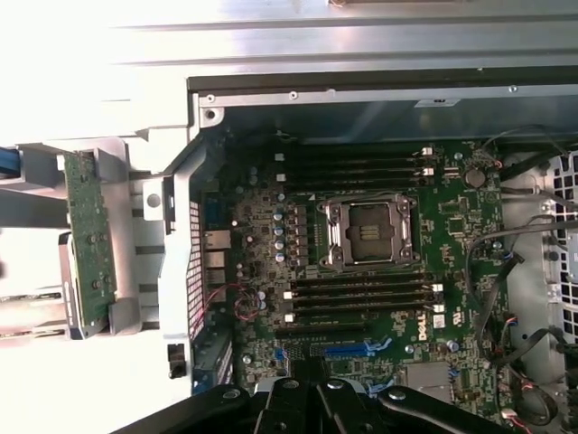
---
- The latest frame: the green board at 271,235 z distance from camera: 361mm
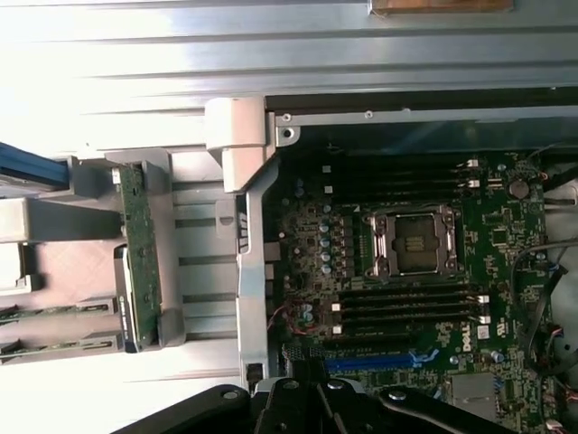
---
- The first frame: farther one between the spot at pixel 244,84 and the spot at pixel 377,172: the spot at pixel 377,172
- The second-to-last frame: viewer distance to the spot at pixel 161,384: 368mm
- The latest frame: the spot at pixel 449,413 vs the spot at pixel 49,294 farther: the spot at pixel 49,294
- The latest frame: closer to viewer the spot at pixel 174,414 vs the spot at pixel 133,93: the spot at pixel 174,414
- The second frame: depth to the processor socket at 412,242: 362mm
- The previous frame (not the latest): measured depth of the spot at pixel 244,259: 359mm
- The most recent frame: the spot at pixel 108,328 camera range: 362mm
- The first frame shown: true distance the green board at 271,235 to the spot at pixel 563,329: 327mm
